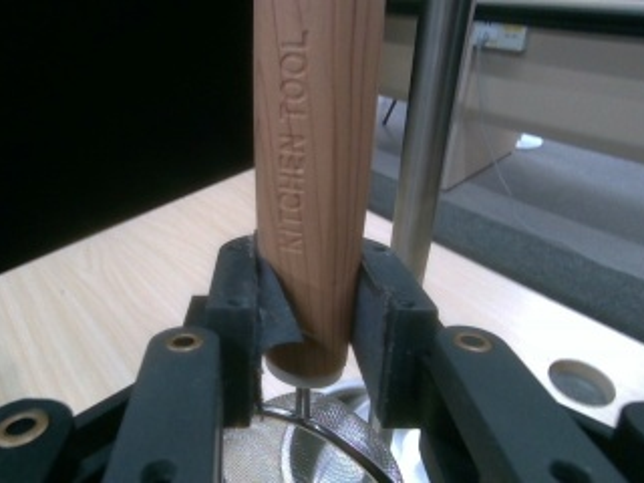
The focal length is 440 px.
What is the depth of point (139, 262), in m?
0.568
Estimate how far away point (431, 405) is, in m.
0.071
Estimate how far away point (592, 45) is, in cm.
127.5
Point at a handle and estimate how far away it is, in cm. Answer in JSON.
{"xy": [318, 35], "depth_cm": 6.8}
